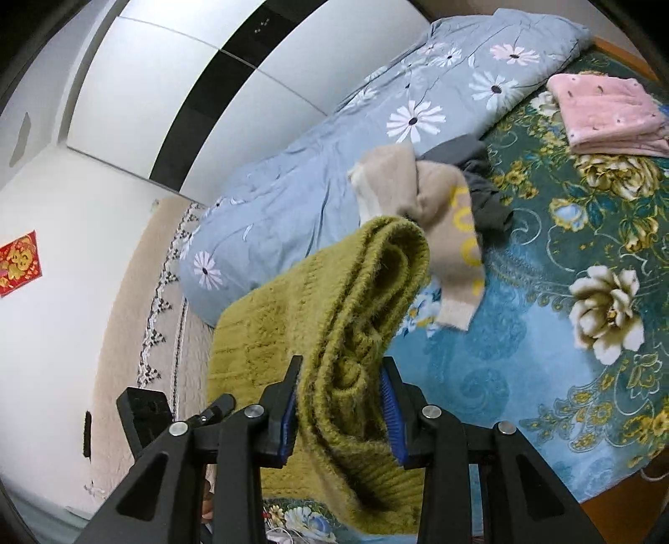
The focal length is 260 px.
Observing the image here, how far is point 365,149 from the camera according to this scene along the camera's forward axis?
0.772 m

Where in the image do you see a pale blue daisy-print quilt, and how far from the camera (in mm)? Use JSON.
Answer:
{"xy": [356, 138], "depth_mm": 839}

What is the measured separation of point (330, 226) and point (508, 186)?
0.524 m

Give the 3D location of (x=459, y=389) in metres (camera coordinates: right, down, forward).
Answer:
(0.216, 0.176, 0.406)

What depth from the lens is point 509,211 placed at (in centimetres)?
39.8

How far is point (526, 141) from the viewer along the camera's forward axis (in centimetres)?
40.2

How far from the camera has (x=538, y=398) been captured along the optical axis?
291 mm

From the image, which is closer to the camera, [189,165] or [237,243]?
[237,243]

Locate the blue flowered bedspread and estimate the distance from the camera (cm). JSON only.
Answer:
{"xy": [523, 360], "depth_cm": 33.5}

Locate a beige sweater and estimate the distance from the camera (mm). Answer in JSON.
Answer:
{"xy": [435, 218], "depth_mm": 450}

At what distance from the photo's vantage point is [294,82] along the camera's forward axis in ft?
3.954

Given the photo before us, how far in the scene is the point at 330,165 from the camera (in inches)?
35.03

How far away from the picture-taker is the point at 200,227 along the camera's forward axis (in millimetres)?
1045

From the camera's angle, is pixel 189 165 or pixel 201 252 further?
pixel 189 165

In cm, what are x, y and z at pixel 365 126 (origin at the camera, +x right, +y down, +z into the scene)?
(9.9, -61.9, 82.5)

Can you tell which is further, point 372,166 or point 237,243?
point 237,243

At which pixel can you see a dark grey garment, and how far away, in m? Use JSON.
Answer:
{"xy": [481, 188], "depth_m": 0.433}

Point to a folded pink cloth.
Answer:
(606, 113)

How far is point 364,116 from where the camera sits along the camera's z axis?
89.1 cm

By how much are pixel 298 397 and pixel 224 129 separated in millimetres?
1817

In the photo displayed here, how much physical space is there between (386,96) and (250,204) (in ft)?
2.411

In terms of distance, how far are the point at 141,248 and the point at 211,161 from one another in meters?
0.791
